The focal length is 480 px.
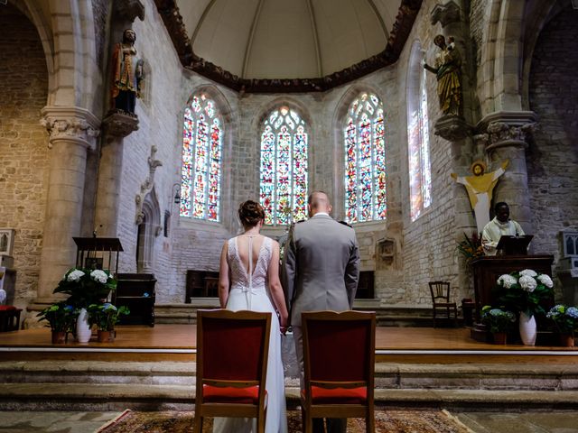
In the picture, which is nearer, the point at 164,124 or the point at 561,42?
the point at 561,42

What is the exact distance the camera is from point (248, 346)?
2695mm

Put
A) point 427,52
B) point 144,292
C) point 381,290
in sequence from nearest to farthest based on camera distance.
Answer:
point 144,292, point 427,52, point 381,290

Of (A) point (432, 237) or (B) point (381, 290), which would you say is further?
(B) point (381, 290)

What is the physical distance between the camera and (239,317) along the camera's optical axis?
105 inches

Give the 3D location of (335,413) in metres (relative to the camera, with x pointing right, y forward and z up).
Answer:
(0.26, 2.66, -1.08)

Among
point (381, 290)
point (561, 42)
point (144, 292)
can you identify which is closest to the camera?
point (144, 292)

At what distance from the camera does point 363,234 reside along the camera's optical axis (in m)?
16.0

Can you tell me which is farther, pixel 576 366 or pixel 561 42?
pixel 561 42

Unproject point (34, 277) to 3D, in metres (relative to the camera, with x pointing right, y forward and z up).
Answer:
(-4.71, 8.97, -1.13)

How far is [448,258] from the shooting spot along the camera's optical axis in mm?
10336

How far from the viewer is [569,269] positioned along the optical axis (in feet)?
29.1

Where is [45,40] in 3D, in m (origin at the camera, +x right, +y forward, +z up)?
(-4.59, 9.14, 3.33)

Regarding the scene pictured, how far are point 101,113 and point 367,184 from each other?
958cm

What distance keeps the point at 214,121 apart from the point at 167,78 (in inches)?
131

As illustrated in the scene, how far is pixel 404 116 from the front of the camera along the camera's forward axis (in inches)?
584

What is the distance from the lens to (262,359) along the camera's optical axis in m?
2.69

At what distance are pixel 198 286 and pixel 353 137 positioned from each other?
748cm

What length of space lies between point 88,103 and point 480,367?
8.01m

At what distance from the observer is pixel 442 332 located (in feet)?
25.2

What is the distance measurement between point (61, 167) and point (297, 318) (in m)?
7.15

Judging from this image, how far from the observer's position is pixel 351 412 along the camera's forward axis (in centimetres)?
267

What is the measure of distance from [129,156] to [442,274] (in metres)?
7.48
